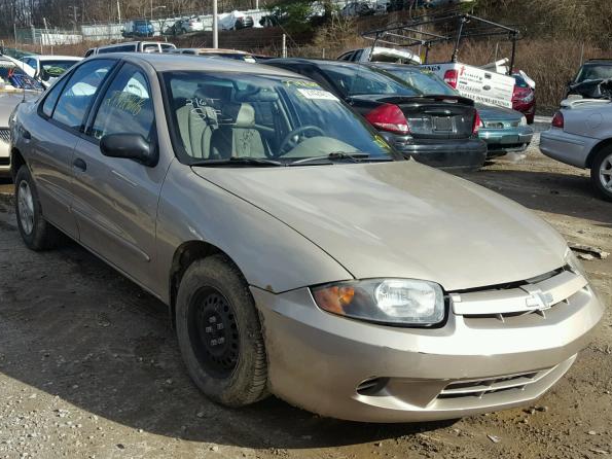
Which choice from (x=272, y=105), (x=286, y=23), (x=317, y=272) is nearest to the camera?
(x=317, y=272)

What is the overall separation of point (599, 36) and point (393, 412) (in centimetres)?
3026

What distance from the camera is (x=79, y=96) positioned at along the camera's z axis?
13.8 ft

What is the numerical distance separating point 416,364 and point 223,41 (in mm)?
49430

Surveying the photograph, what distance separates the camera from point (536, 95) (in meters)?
20.8

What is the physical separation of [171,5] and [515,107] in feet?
226

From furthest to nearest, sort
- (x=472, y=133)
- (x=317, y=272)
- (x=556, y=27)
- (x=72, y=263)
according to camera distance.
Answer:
(x=556, y=27)
(x=472, y=133)
(x=72, y=263)
(x=317, y=272)

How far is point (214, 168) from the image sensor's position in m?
3.07

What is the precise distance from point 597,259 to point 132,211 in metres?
3.92

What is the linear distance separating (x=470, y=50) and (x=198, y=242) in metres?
25.6

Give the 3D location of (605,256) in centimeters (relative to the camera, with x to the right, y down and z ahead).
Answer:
(255, 23, 529)

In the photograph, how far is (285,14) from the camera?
4481 cm

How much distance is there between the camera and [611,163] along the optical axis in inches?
296

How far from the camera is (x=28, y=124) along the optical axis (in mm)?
4690

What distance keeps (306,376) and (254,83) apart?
6.72ft

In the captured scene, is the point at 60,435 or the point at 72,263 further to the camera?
the point at 72,263

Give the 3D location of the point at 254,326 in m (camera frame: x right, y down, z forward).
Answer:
(-0.21, 0.39, 2.49)

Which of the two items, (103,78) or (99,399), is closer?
(99,399)

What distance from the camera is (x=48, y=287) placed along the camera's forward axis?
4.19 meters

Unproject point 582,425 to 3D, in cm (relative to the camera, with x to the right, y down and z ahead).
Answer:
(126, 89, 282)

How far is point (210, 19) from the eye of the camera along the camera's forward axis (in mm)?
57510

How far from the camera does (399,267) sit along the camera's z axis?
2.36m

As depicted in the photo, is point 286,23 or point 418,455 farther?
point 286,23
